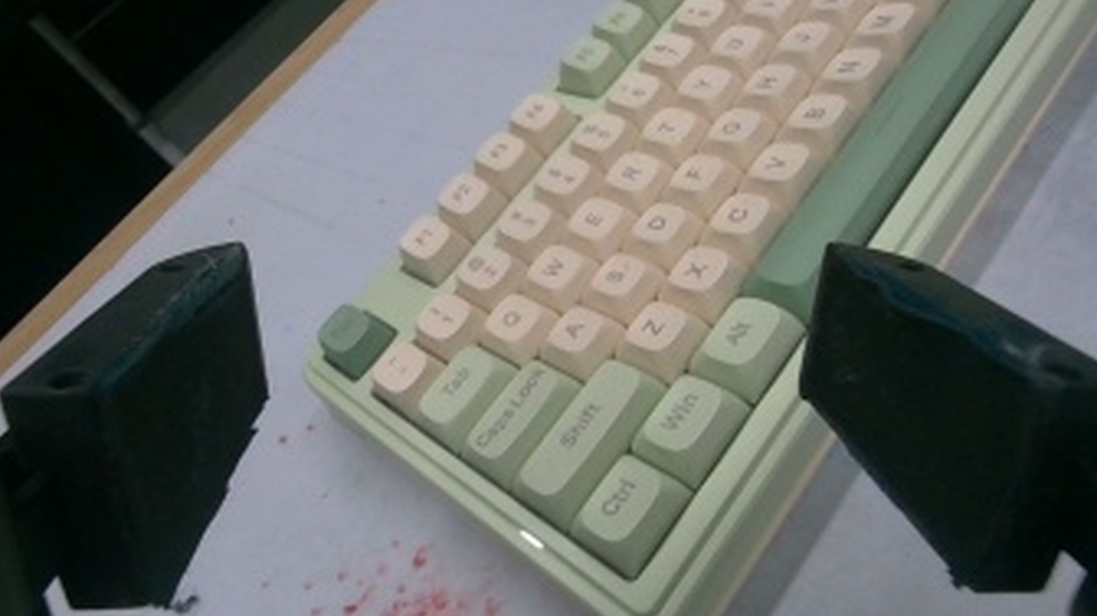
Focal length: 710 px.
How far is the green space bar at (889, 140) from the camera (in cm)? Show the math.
True size ≈ 1.7 cm
Edge pixels: (863, 121), (919, 162)
Apparent size = √((919 − 863)² + (162 − 121)²) = 69 px
Depth = focal length × true size ÷ apparent size = 710 × 1.7 ÷ 69 = 17.5 cm
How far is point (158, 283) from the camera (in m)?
0.088
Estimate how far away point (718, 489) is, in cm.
15.0
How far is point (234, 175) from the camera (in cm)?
40.9
